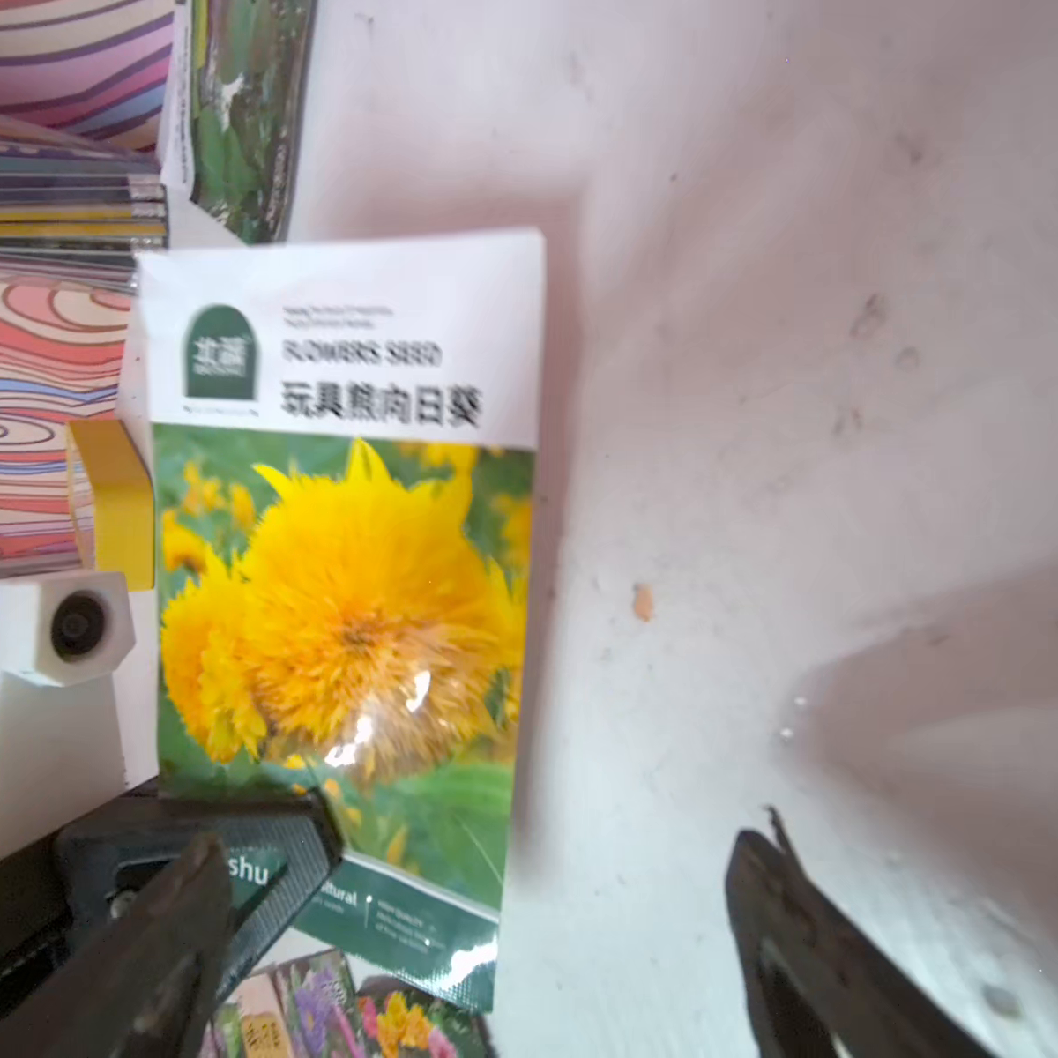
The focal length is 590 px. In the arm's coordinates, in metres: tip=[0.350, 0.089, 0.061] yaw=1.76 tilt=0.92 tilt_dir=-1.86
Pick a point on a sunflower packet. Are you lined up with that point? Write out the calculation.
Sunflower packet: pixel (345, 365)
Where the gripper would land if lowered vertically: (671, 765)
Offset right in the image: about -0.071 m
Offset up in the image: about 0.084 m
Image right, in the arm's axes = (cos(yaw), sin(yaw)) = (cos(1.76), sin(1.76)) = (-0.188, 0.982)
Image up, in the arm's axes = (-sin(yaw), cos(yaw)) = (-0.982, -0.188)
Move = offset right * image right + offset up * image up = -0.071 * (-0.188, 0.982) + 0.084 * (-0.982, -0.188) = (-0.069, -0.086) m
New position = tip + move = (0.350, 0.089) + (-0.069, -0.086) = (0.281, 0.003) m
Length of the move = sqrt((-0.069)^2 + (-0.086)^2) = 0.110 m
Lined up (within 0.02 m)? 0.110 >= 0.02, so no
